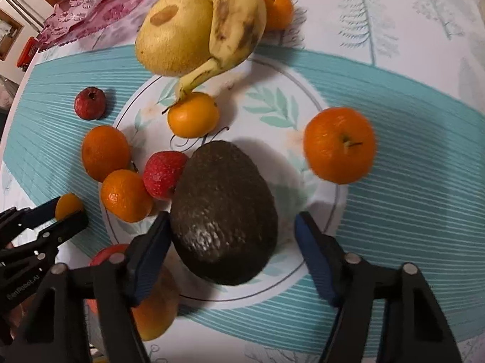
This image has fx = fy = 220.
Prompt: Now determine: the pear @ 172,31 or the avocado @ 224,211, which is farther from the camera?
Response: The pear.

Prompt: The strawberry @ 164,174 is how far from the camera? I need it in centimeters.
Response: 12.6 cm.

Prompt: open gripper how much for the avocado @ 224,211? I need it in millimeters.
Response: 54 mm.

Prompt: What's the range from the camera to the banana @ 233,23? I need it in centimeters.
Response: 10.6 cm.

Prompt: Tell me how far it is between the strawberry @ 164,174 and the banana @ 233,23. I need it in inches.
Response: 3.8 in.

